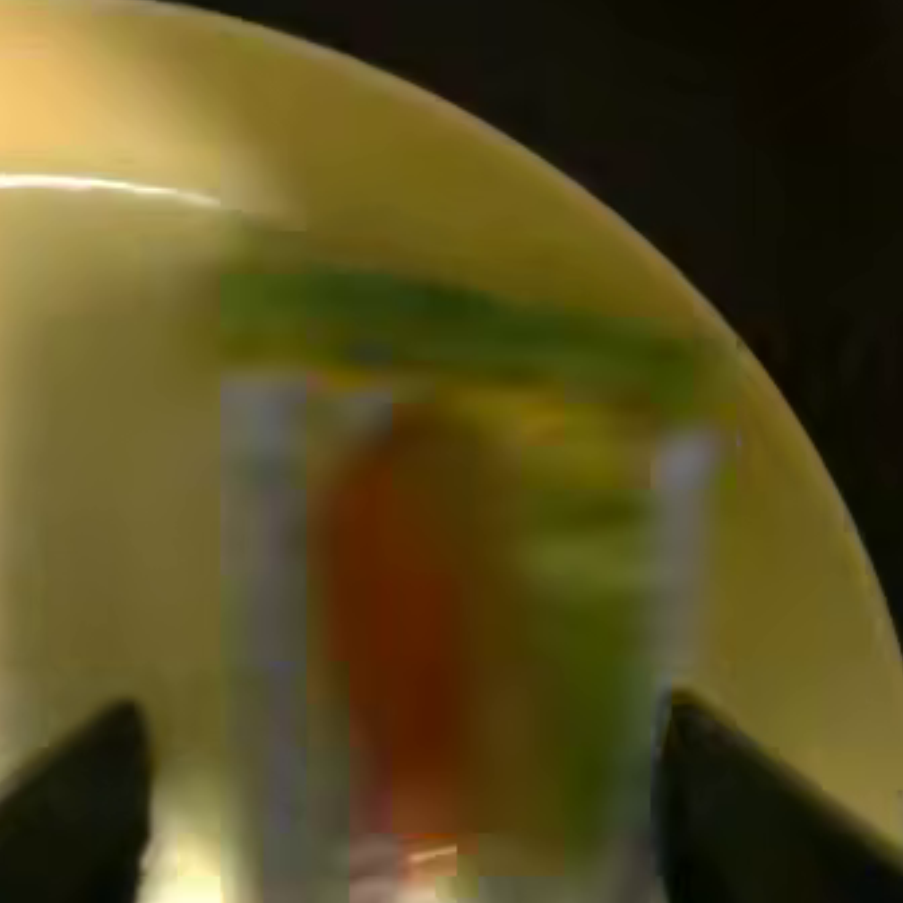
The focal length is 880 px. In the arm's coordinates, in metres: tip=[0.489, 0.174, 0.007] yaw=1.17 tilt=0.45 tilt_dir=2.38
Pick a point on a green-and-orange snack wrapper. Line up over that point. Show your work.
Green-and-orange snack wrapper: at (434, 592)
Going straight down, the gripper lands at: (376, 757)
Gap right in the image ≈ 0.006 m
Gap up in the image ≈ 0.019 m
Image right, in the arm's axes = (cos(yaw), sin(yaw)) = (cos(1.17), sin(1.17)) = (0.390, 0.921)
Image up, in the arm's axes = (-sin(yaw), cos(yaw)) = (-0.921, 0.390)
Move = gap right * image right + gap up * image up = 0.006 * (0.390, 0.921) + 0.019 * (-0.921, 0.390) = (-0.015, 0.013) m
Target = tip + move = (0.489, 0.174) + (-0.015, 0.013) = (0.474, 0.187) m
Length of the move = sqrt((-0.015)^2 + 0.013^2) = 0.01985 m
Lined up already (within 0.02 m)? 0.01985 < 0.02, so yes
